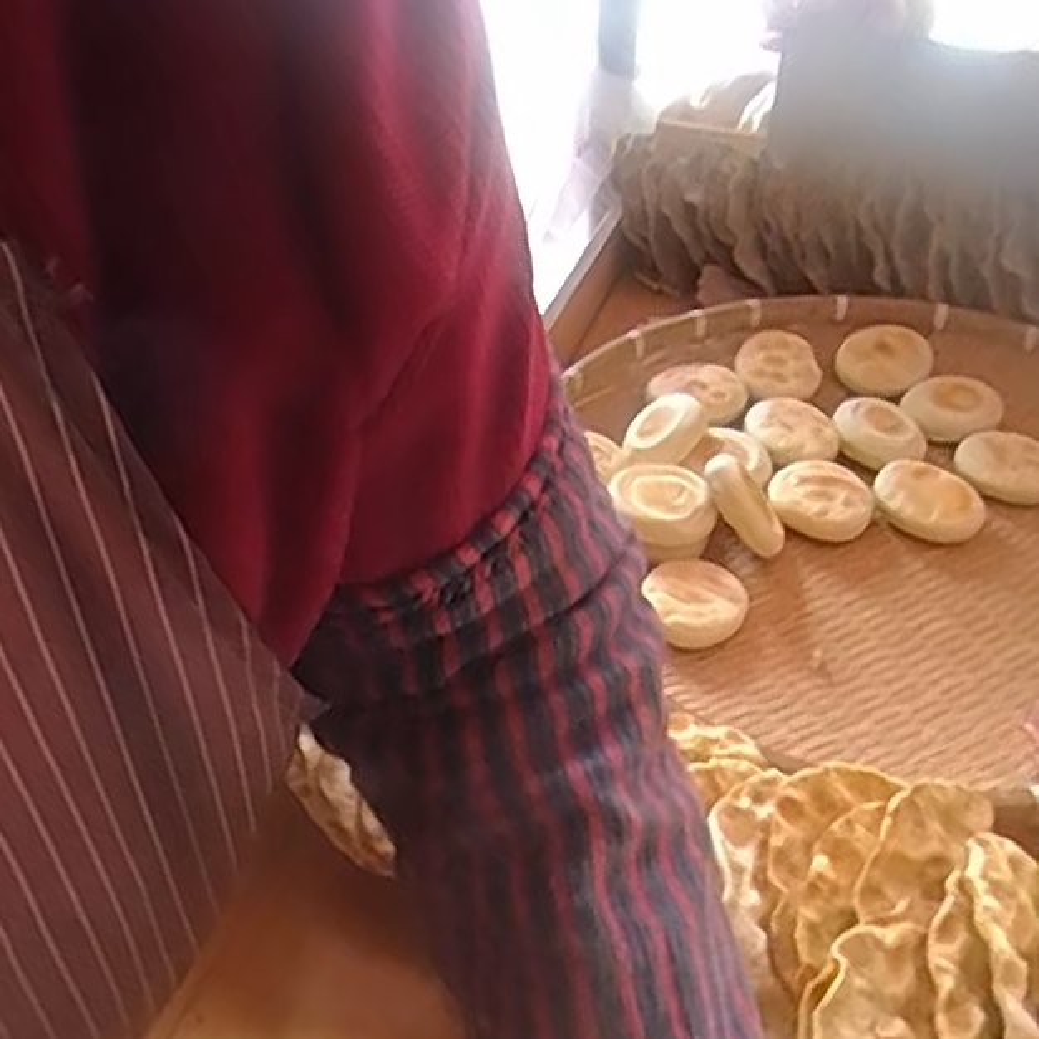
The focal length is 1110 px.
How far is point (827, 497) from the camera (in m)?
0.762
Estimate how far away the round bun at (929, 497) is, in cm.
78.1
